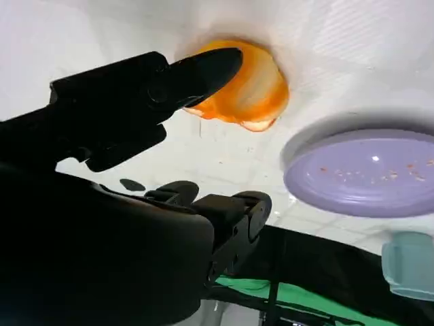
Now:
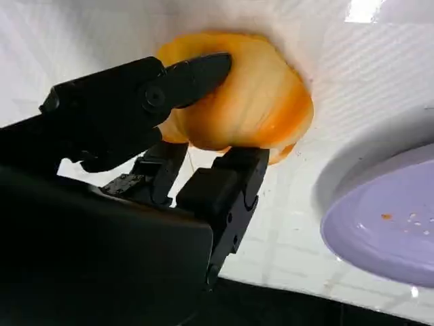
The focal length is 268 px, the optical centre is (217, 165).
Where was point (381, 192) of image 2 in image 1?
[321, 155]
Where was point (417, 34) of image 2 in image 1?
[346, 78]
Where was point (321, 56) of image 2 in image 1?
[298, 79]
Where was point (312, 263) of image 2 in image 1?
[272, 200]
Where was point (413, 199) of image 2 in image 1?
[338, 160]
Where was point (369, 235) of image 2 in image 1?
[311, 181]
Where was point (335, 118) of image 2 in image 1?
[301, 111]
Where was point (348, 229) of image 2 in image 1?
[300, 177]
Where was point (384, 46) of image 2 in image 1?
[331, 80]
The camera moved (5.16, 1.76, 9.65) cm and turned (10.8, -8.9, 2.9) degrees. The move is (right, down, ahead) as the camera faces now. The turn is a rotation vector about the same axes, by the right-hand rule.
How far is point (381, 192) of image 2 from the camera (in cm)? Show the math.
In image 1: (321, 155)
Lens distortion: small
Without the rotation = (321, 155) rotated by (-10.8, 8.9, -2.9) degrees = (374, 200)
Parallax in y = 200 − 192 = 8 px, too small to triangulate
Estimated depth ≈ 17.8 cm
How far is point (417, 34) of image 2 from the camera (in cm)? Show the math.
In image 1: (346, 78)
Lens distortion: small
Without the rotation = (346, 78) rotated by (-10.8, 8.9, -2.9) degrees = (391, 118)
Parallax in y = 118 − 34 = 84 px
Pixels from centre = 118 − 165 = -47 px
Depth = (focal length × move down − pixels from centre × move ahead) ÷ parallax = (268 × 1.76 − (-47) × 9.65) ÷ 84 = (471.68 − (-453.55)) ÷ 84 = 925.23 ÷ 84 = 11.0 cm
